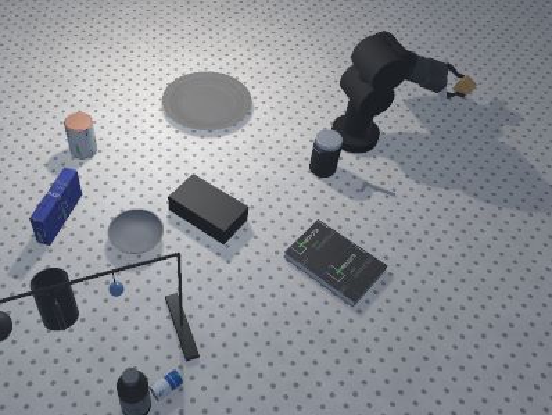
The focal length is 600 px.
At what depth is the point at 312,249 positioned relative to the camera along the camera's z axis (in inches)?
56.98

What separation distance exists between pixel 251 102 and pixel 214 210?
1.475 feet

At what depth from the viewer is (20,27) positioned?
1931 millimetres

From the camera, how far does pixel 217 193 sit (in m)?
1.484

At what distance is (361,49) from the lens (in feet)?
5.023

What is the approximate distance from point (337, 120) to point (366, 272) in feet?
1.639

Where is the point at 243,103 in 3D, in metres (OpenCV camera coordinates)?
(-0.096, -0.305, 1.765)

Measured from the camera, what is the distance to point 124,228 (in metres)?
1.446

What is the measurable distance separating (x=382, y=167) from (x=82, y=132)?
0.801 m

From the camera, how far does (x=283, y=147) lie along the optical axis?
168.4 cm

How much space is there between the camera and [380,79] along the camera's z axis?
4.957ft

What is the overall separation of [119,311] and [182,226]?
10.65 inches

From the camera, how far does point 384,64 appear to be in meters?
1.478

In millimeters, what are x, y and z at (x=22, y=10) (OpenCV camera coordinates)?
(-870, -680, 1992)
